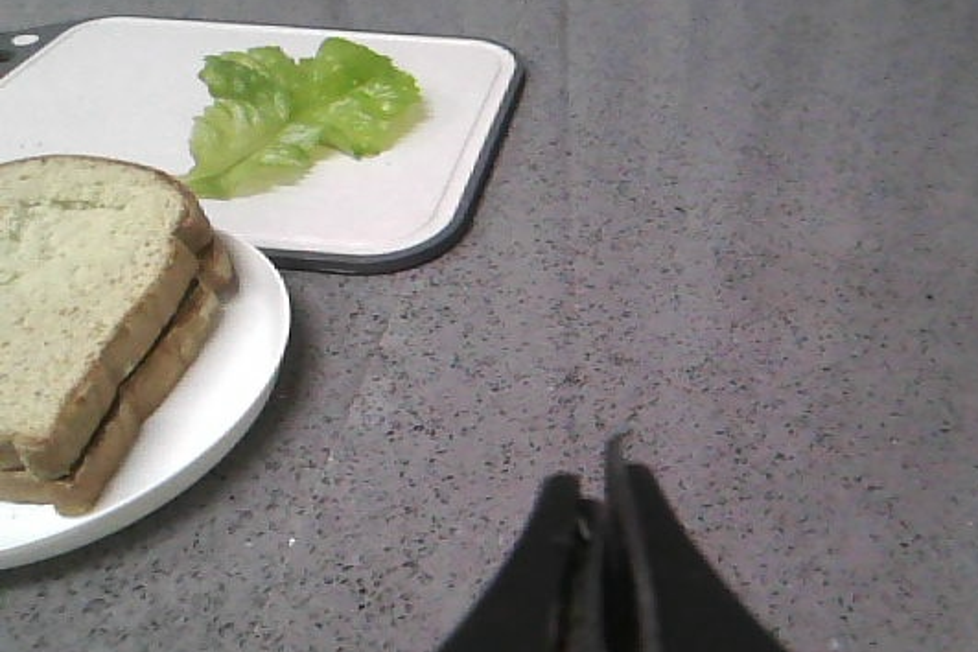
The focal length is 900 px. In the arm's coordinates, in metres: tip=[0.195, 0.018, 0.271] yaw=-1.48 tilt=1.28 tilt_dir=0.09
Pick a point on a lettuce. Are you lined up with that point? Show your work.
Lettuce: at (280, 111)
Going straight down, the gripper lands: below the picture
Error right in the picture: about -0.172 m
Error up in the picture: about 0.377 m
Picture right, in the arm's axes = (cos(yaw), sin(yaw)) = (cos(-1.48), sin(-1.48)) = (0.091, -0.996)
Picture up, in the arm's axes = (-sin(yaw), cos(yaw)) = (0.996, 0.091)
Move = error right * picture right + error up * picture up = -0.172 * (0.091, -0.996) + 0.377 * (0.996, 0.091) = (0.360, 0.206) m
Target = tip + move = (0.195, 0.018) + (0.360, 0.206) = (0.555, 0.224) m
Distance to move = sqrt(0.360^2 + 0.206^2) = 0.415 m
Lined up (within 0.02 m)? 0.415 >= 0.02, so no
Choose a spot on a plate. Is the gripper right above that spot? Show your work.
Plate: at (218, 396)
Going straight down, the gripper lands: below the picture
Error right in the picture: about -0.148 m
Error up in the picture: about 0.179 m
Picture right, in the arm's axes = (cos(yaw), sin(yaw)) = (cos(-1.48), sin(-1.48)) = (0.091, -0.996)
Picture up, in the arm's axes = (-sin(yaw), cos(yaw)) = (0.996, 0.091)
Move = error right * picture right + error up * picture up = -0.148 * (0.091, -0.996) + 0.179 * (0.996, 0.091) = (0.165, 0.164) m
Target = tip + move = (0.195, 0.018) + (0.165, 0.164) = (0.360, 0.182) m
Distance to move = sqrt(0.165^2 + 0.164^2) = 0.233 m
Lined up (within 0.02 m)? 0.233 >= 0.02, so no
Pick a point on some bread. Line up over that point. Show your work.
Bread: at (107, 244)
Going straight down, the gripper lands: below the picture
Error right in the picture: about -0.184 m
Error up in the picture: about 0.208 m
Picture right, in the arm's axes = (cos(yaw), sin(yaw)) = (cos(-1.48), sin(-1.48)) = (0.091, -0.996)
Picture up, in the arm's axes = (-sin(yaw), cos(yaw)) = (0.996, 0.091)
Move = error right * picture right + error up * picture up = -0.184 * (0.091, -0.996) + 0.208 * (0.996, 0.091) = (0.190, 0.202) m
Target = tip + move = (0.195, 0.018) + (0.190, 0.202) = (0.385, 0.220) m
Distance to move = sqrt(0.190^2 + 0.202^2) = 0.277 m
Already lined up (within 0.02 m)? 0.277 >= 0.02, so no
